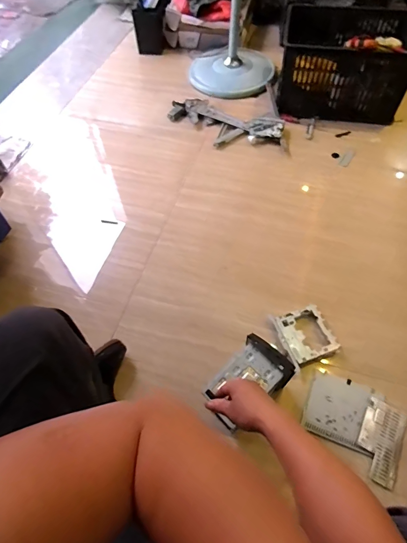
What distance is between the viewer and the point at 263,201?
137.7 cm

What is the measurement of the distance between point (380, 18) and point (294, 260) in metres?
1.147

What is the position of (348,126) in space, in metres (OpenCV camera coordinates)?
(0.605, -0.607, 1.516)

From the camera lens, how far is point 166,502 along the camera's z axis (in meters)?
0.223

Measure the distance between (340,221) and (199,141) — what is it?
0.651 m

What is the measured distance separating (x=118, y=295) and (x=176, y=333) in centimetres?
21.5

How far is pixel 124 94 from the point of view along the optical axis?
191.0 centimetres

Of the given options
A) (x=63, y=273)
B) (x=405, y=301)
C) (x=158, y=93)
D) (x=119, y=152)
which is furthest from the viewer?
(x=158, y=93)

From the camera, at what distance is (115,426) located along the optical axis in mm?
261

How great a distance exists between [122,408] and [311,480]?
285mm

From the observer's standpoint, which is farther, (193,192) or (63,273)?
(63,273)

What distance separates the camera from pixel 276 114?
5.025ft

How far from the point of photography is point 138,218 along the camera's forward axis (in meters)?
1.218

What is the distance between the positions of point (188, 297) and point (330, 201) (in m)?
0.656

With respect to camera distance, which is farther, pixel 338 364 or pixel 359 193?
pixel 359 193

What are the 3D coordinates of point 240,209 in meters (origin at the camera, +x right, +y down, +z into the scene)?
(0.137, -0.231, 1.348)

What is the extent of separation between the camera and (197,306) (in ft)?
3.553

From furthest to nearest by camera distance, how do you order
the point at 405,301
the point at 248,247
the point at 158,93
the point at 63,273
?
the point at 158,93
the point at 63,273
the point at 248,247
the point at 405,301

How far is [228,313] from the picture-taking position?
1.069m

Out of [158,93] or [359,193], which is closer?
[359,193]

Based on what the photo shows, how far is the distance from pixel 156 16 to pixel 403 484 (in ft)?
7.209

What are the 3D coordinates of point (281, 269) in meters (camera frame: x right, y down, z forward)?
(0.254, -0.007, 1.182)

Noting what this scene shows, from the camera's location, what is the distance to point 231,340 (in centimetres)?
102.5
